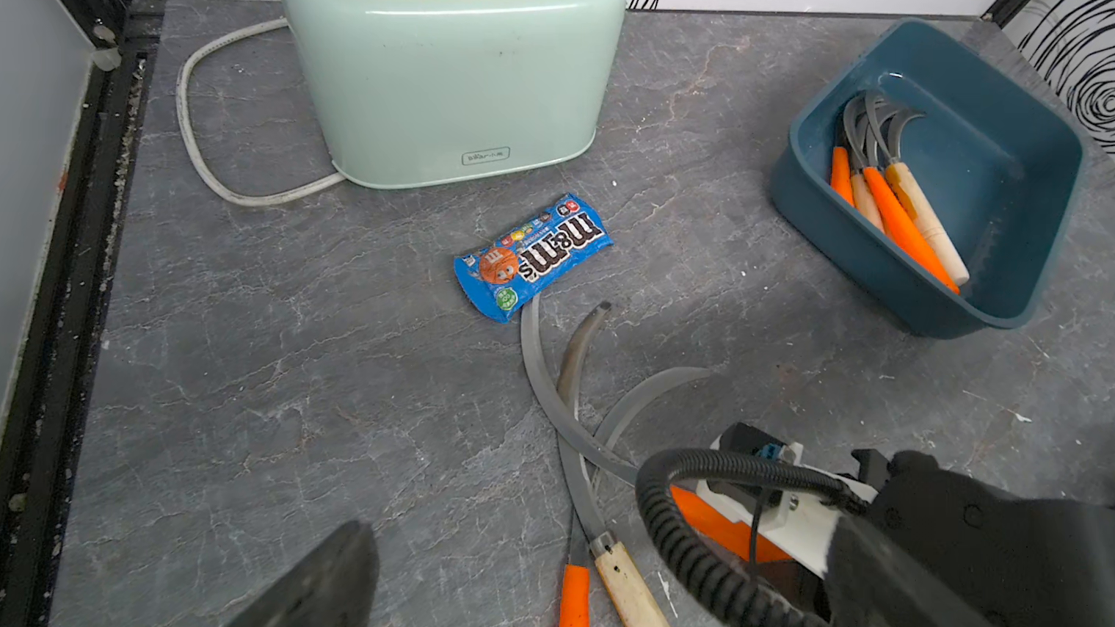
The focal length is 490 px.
distance camera to the orange-handled sickle seen at (896, 218) ... 466 millimetres
the candy pack_width ... 53 millimetres
the candy pack span ... 124 millimetres
the dark teal storage box-the candy pack closer to camera ... the candy pack
